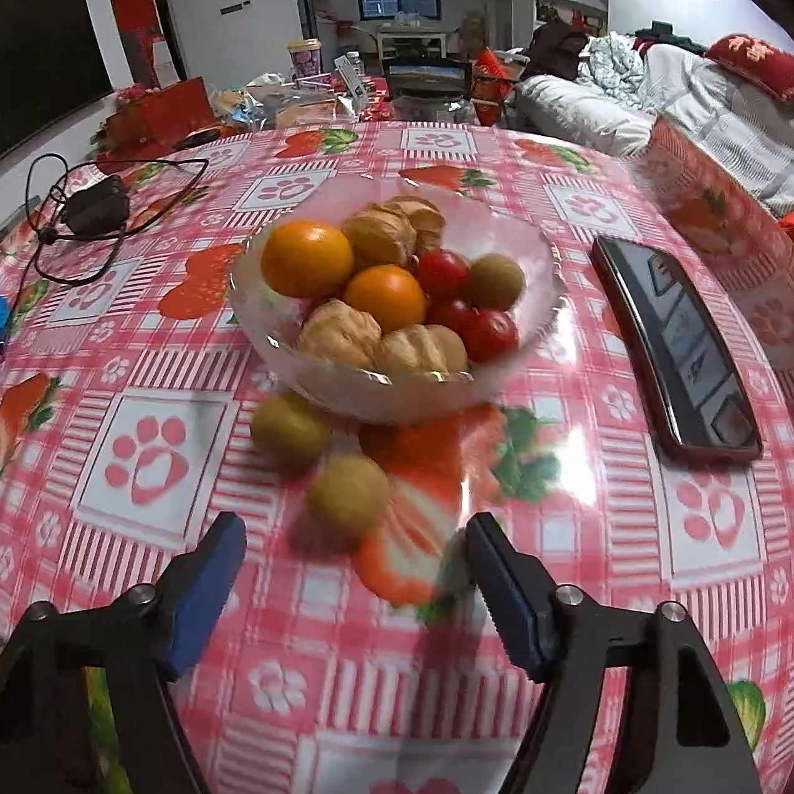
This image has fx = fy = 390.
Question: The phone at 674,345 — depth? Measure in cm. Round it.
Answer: The camera is 14cm from the phone at 674,345.

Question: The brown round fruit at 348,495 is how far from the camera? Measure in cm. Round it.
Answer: It's 11cm away.

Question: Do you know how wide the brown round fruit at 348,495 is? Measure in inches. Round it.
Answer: About 1in across.

